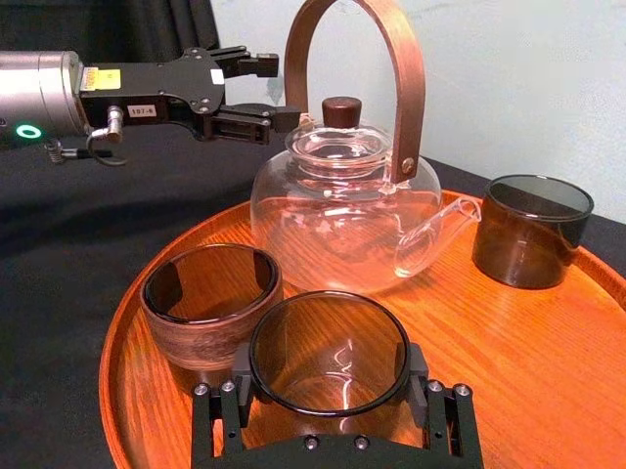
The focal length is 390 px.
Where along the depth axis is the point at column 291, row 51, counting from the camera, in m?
0.279
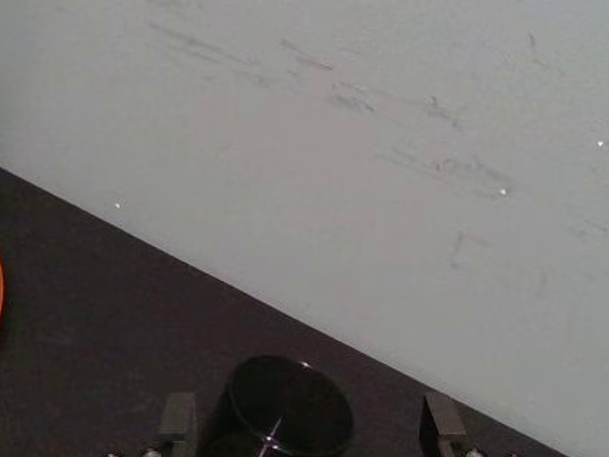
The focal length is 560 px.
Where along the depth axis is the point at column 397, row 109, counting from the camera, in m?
0.388
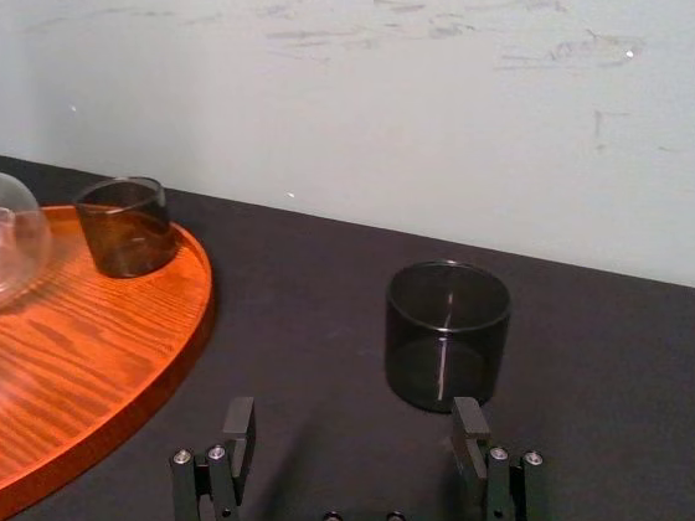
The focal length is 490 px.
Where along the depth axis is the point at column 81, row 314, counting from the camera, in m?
0.347
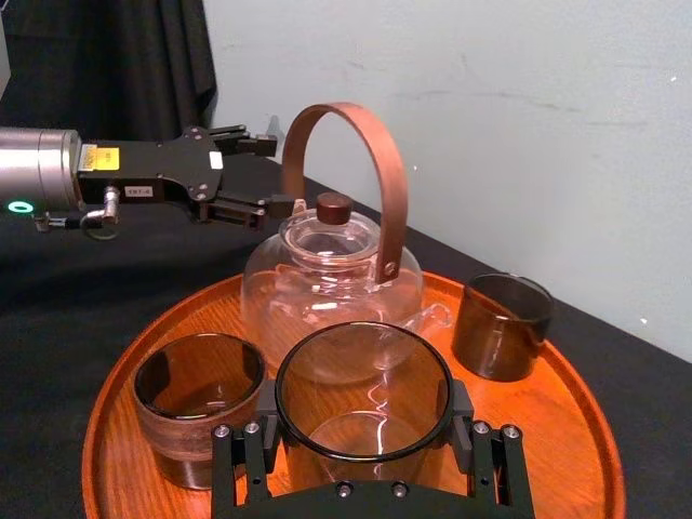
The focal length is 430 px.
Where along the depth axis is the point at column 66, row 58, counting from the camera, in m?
0.768
